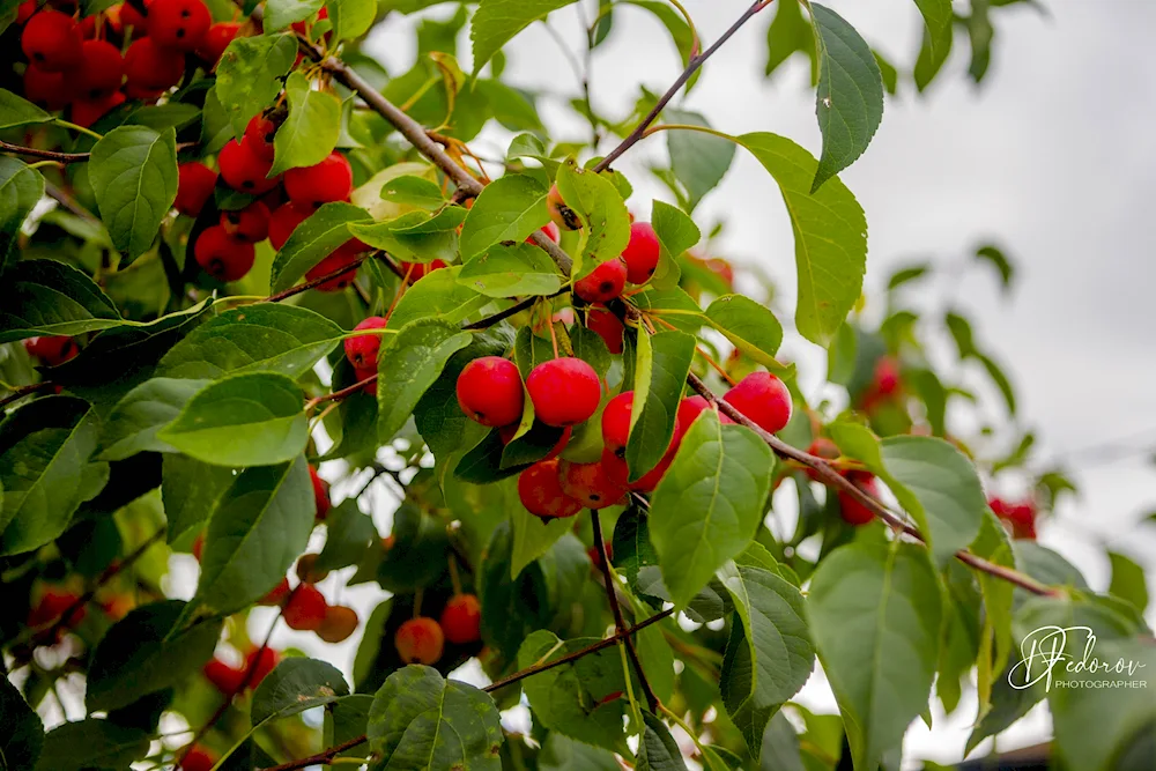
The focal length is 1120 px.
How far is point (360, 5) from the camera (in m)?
0.299
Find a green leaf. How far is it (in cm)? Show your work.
Pixel: (816, 235)
Endpoints: (788, 140), (842, 323)
Size in pixels = sqrt((842 - 788)^2 + (323 - 140)^2) = 191 px
Actual size ≈ 5.2 cm
Depth = focal length * actual size / size in pixels = 1120 * 5.2 / 191 = 30.5 cm
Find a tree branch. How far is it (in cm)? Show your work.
Pixel: (617, 610)
Endpoints: (590, 511), (652, 710)
Size in pixels = sqrt((652 - 590)^2 + (710 - 511)^2) = 208 px
Actual size ≈ 5.5 cm
Depth = focal length * actual size / size in pixels = 1120 * 5.5 / 208 = 29.6 cm
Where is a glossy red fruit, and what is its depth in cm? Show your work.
Pixel: (762, 400)
Endpoints: (736, 384), (790, 419)
Size in pixels = sqrt((790 - 736)^2 + (419 - 384)^2) = 64 px
Actual size ≈ 1.5 cm
Depth = focal length * actual size / size in pixels = 1120 * 1.5 / 64 = 26.2 cm
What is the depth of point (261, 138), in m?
0.298
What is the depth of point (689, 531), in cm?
21.8
